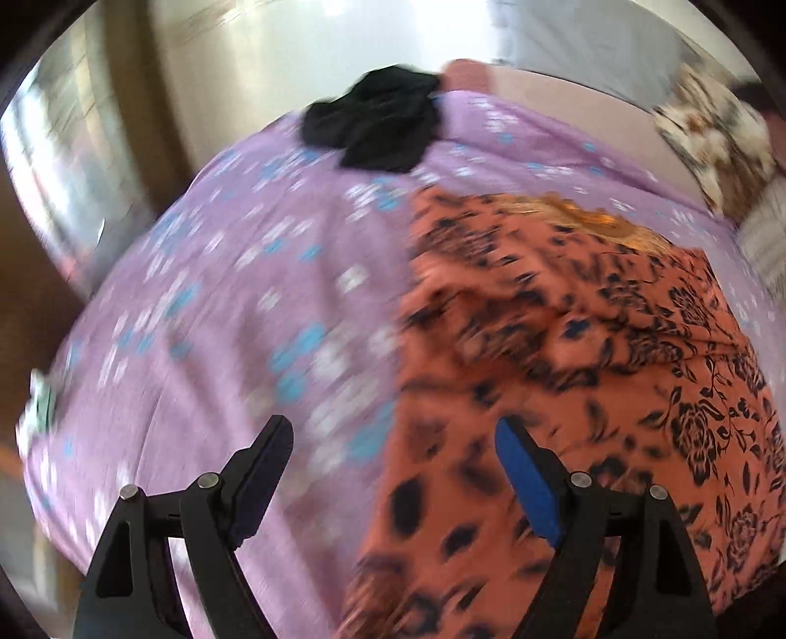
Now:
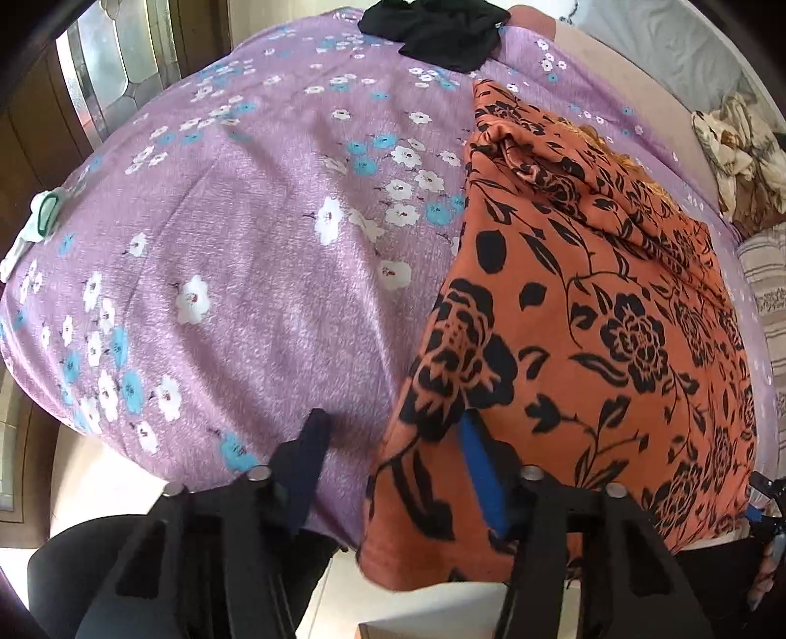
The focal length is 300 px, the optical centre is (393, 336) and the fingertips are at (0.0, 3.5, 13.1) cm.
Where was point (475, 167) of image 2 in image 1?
[405, 359]
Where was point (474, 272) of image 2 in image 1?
[390, 538]
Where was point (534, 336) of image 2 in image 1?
[465, 574]
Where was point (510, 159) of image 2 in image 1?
[451, 318]
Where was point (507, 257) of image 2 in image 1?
[430, 508]
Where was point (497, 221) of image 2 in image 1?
[422, 457]
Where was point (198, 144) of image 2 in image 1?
[149, 356]
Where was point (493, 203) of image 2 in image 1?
[419, 426]
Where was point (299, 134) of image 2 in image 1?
[227, 349]
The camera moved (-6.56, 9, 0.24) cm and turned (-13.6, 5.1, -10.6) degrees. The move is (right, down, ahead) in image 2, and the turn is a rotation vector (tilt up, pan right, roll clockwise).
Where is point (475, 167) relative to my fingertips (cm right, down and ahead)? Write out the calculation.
In image 1: (405, 359)
Lens distortion: too large to triangulate
Depth by eye ≈ 18.5 cm
Right of the camera ≈ 5.9 cm
Down from the camera ≈ -12.1 cm
Offset = (right, down, depth) − fingertips = (5.9, -12.1, 18.5) − (0.0, 3.5, 13.1) = (5.9, -15.6, 5.4) cm
Between the fingers? no
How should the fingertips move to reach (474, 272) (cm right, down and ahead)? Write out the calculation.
In image 1: (390, 538)
Lens distortion: too large to triangulate
Depth by eye ≈ 14.1 cm
Right of the camera ≈ 4.0 cm
Down from the camera ≈ -3.1 cm
Offset = (right, down, depth) − fingertips = (4.0, -3.1, 14.1) − (0.0, 3.5, 13.1) = (4.0, -6.6, 1.0) cm
Between the fingers? no
